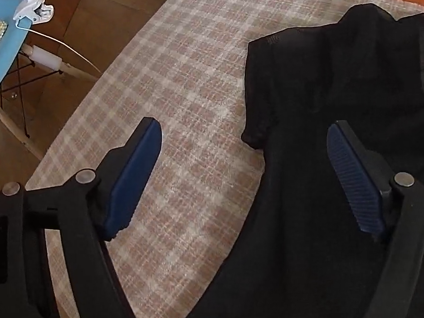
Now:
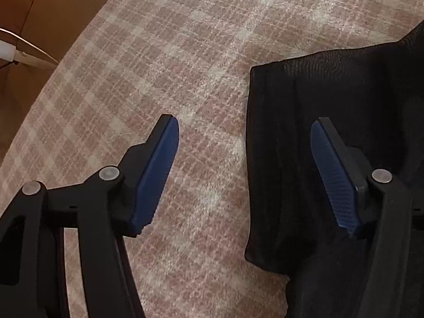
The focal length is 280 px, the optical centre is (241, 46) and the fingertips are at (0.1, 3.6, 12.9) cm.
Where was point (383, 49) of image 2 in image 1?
[325, 27]
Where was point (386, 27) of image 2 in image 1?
[331, 16]
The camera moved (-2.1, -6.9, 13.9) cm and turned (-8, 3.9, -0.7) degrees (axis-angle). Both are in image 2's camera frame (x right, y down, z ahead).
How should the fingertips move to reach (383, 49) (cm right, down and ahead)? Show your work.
In image 1: (325, 27)
Lens distortion: too large to triangulate
Estimated depth ~ 17.9 cm
Right of the camera ~ 10.0 cm
Down from the camera ~ 0.2 cm
From the fingertips = (right, down, depth) - fingertips = (10.0, 0.2, 17.9) - (0.1, 3.6, 12.9) = (9.9, -3.4, 5.0) cm
Between the fingers? no
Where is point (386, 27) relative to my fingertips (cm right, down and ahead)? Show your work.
In image 1: (331, 16)
Lens distortion: too large to triangulate
Estimated depth ~ 19.5 cm
Right of the camera ~ 11.2 cm
Down from the camera ~ -1.5 cm
From the fingertips = (right, down, depth) - fingertips = (11.2, -1.5, 19.5) - (0.1, 3.6, 12.9) = (11.1, -5.1, 6.6) cm
Between the fingers? no
